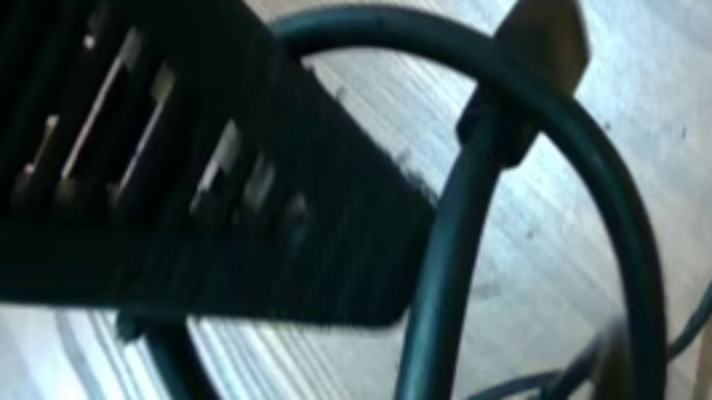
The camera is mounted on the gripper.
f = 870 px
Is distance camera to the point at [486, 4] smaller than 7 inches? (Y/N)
N
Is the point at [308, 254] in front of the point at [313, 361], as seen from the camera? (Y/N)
Y
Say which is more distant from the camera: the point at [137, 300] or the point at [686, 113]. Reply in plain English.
The point at [686, 113] is more distant.
